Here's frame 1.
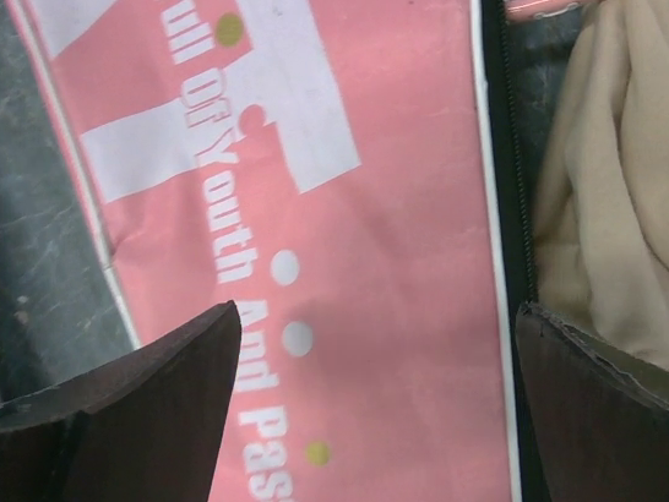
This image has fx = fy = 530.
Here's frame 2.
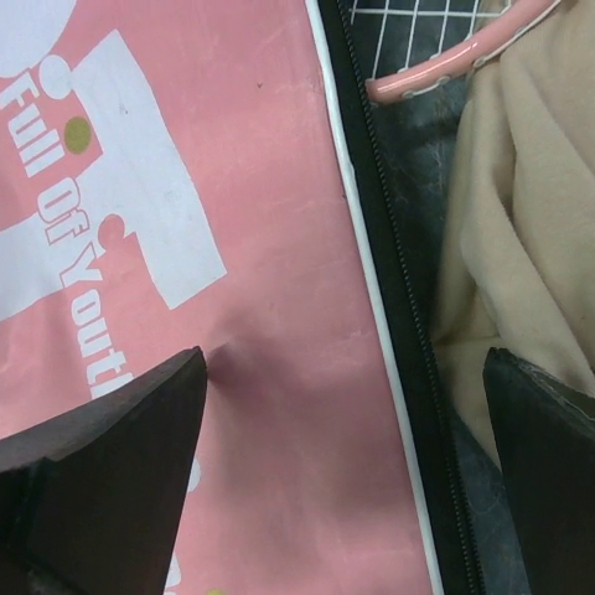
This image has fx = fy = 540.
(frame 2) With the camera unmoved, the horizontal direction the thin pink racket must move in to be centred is left.
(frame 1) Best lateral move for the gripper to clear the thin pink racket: left.
